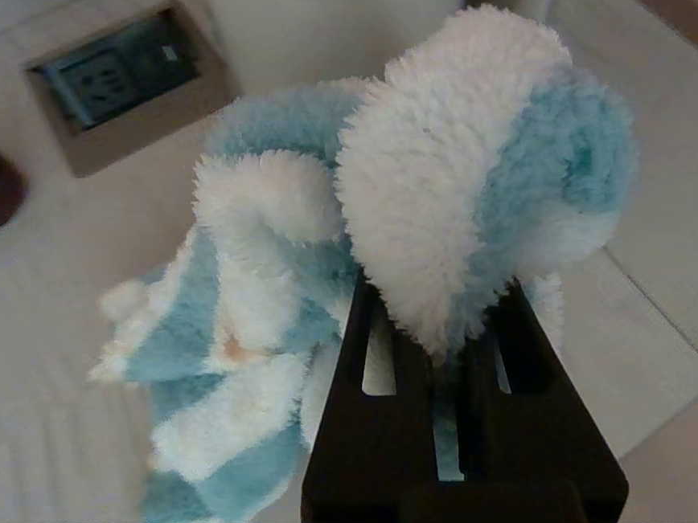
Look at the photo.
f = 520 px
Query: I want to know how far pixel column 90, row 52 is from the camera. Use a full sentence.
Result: The camera is separated from pixel column 90, row 52 by 15.7 in.
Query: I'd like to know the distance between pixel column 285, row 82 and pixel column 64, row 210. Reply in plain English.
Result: Straight-line distance, pixel column 285, row 82 to pixel column 64, row 210: 8.2 in.
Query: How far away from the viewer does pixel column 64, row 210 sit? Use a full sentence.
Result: The distance from the camera to pixel column 64, row 210 comes out to 15.2 in.
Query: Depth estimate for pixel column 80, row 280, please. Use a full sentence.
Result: From where the picture was taken, pixel column 80, row 280 is about 14.2 in away.
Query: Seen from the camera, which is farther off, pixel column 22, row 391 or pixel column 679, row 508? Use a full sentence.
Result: Given pixel column 22, row 391 and pixel column 679, row 508, the farther one from the lens is pixel column 22, row 391.
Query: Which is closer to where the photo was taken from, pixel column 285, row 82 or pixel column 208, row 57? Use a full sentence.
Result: Between pixel column 285, row 82 and pixel column 208, row 57, the one that comes first in depth is pixel column 285, row 82.
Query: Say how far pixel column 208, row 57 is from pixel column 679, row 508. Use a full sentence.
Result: The actual distance between pixel column 208, row 57 and pixel column 679, row 508 is close to 18.1 in.
